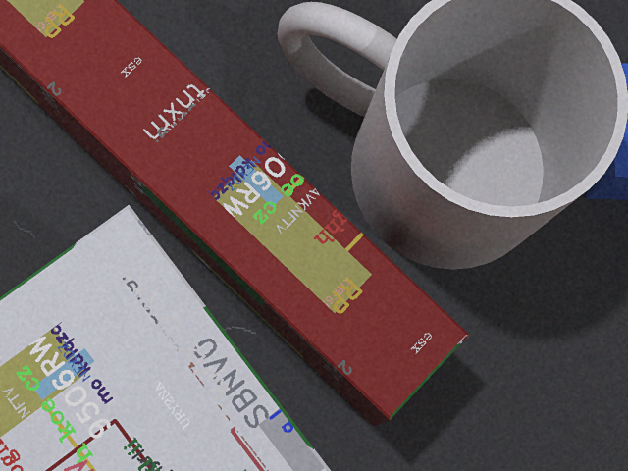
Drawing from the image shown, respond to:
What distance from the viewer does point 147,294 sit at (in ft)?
0.982

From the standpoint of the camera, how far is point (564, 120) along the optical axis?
0.438 meters

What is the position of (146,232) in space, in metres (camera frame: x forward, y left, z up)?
(0.302, 0.038, 0.001)

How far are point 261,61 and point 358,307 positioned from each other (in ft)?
0.350

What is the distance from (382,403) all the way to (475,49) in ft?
0.395

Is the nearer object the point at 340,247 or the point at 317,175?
the point at 340,247

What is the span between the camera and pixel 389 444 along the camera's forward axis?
453mm

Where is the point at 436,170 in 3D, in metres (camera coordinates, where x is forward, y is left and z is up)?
(0.467, -0.042, 0.023)

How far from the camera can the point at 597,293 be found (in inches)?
18.42

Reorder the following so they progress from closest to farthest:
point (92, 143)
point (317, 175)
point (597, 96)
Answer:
point (597, 96) < point (92, 143) < point (317, 175)

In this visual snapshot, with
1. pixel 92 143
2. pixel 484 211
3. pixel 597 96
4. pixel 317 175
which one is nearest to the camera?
pixel 484 211

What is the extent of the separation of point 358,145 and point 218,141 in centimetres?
5.1

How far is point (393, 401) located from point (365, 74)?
126 millimetres

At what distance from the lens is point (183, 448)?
0.294m

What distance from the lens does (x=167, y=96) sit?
0.424m

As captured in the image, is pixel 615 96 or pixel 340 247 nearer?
pixel 615 96

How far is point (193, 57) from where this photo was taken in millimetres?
473

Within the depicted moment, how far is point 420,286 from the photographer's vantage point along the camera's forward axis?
0.464 m

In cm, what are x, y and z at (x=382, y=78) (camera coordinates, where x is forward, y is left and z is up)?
(39.2, -2.0, 4.6)

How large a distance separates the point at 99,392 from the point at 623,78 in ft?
0.594

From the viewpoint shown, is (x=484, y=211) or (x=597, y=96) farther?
(x=597, y=96)

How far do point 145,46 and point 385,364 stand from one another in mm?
125

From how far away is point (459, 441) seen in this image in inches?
17.91
